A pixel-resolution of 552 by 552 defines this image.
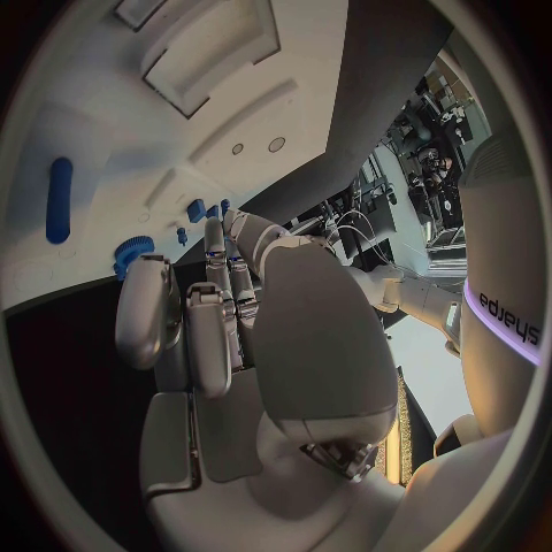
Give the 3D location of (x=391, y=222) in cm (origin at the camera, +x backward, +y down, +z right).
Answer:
(-121.5, -41.1, 117.0)

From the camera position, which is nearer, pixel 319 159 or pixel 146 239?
pixel 146 239

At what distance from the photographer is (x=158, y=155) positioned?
0.09 metres

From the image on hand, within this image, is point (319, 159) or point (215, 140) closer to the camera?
point (215, 140)

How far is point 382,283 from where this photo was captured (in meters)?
0.38

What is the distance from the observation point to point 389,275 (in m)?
0.39

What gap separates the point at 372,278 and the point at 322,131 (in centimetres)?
34.2

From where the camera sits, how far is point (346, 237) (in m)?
1.35

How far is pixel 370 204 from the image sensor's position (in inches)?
49.91

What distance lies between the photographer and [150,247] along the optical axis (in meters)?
0.19

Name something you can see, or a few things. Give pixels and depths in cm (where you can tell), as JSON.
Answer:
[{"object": "small blue gear", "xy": [132, 250], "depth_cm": 16.0}, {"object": "long blue peg", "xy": [59, 199]}]

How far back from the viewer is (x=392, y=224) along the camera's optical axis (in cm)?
121.1

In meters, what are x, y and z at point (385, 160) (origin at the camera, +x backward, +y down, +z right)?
(-2.091, -1.691, 2.097)

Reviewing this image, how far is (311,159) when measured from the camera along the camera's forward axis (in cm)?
23.9

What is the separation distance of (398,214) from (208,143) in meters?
3.34

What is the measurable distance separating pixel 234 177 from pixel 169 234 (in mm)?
131

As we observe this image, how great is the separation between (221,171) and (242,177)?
0.127 feet

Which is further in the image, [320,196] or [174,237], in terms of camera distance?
[320,196]
